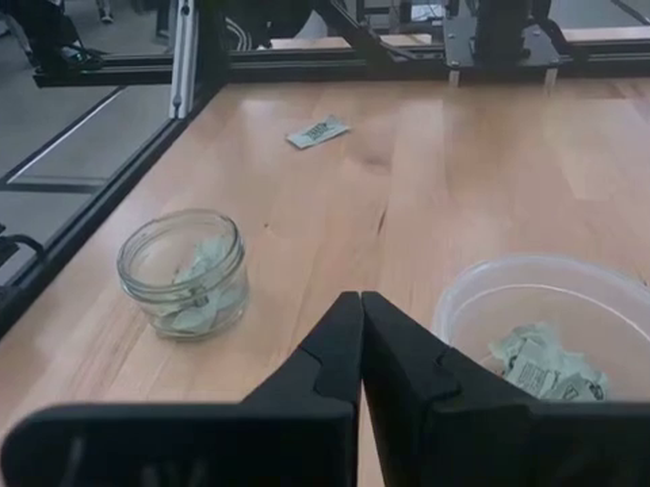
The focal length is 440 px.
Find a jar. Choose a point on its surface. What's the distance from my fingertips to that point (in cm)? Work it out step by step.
Where the fingertips would meet: pixel (365, 320), depth ≈ 10.9 cm
Jar: pixel (180, 264), depth ≈ 27.2 cm
Ahead = object depth − fingertip depth = 27.2 − 10.9 = 16.3 cm
Right of the fingertips ≈ -9.9 cm
Down from the fingertips ≈ -0.7 cm
Straight-line distance = √(ahead² + right² + down²) = √(16.3² + (-9.9)² + (-0.7)²) = 19.1 cm
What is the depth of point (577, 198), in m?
0.33
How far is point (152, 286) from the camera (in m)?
0.24
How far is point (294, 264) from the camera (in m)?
0.30
